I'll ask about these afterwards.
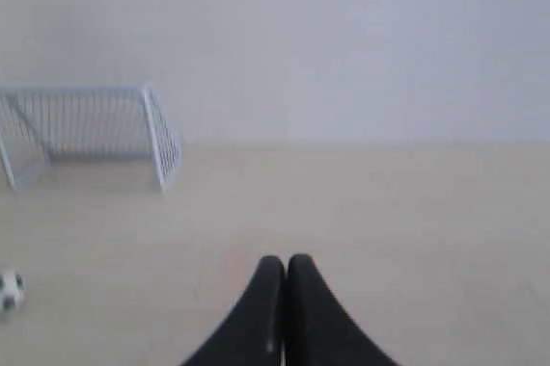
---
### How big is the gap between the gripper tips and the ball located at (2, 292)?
0.409 metres

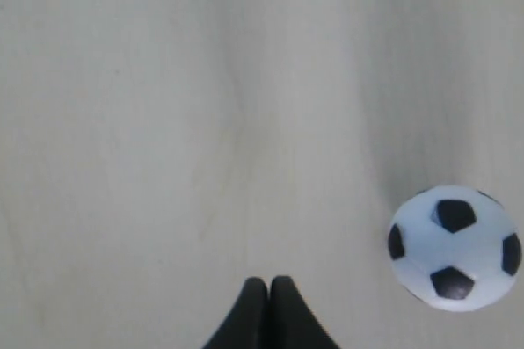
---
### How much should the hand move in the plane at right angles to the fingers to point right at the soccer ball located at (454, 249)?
Right by 0.047 metres and up by 0.020 metres

